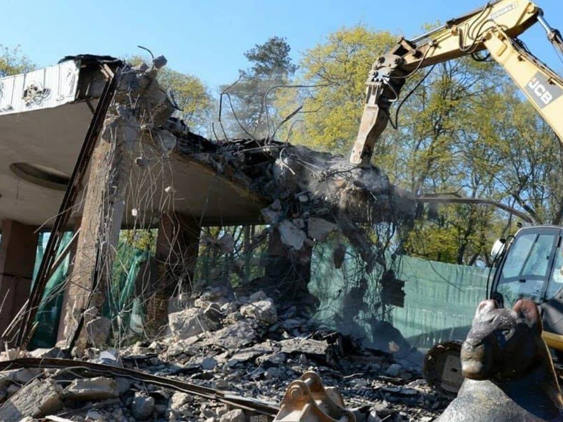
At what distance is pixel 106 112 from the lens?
9.92 m

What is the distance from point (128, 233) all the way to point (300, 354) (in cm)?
495

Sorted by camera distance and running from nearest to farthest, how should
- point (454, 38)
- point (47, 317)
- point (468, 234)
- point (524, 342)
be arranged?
point (524, 342) < point (454, 38) < point (47, 317) < point (468, 234)

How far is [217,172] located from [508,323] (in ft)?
33.8

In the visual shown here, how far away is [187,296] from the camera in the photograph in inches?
467

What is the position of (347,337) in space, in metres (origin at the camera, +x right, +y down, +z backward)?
(0.87, 1.67, -11.09)

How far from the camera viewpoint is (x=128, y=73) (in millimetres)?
9929

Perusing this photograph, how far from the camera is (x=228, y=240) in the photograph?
12942mm

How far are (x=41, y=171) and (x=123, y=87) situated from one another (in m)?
5.82

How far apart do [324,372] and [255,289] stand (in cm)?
302

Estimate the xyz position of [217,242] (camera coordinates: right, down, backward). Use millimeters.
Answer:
(-967, 481, -12900)

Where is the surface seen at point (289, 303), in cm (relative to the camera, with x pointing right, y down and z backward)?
(12, 135, -1231)

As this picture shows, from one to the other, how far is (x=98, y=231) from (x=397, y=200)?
16.7 ft

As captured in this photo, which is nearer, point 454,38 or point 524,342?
point 524,342

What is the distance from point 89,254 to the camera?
9.29 m

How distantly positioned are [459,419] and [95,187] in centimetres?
816

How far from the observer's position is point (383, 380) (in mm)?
9991

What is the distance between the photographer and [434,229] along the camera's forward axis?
86.3 feet

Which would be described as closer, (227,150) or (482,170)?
(227,150)

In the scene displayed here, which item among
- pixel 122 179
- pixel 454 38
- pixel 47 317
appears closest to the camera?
pixel 122 179

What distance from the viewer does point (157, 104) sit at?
10.2 metres

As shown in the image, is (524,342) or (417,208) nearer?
(524,342)

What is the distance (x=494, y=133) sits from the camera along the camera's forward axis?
1104 inches
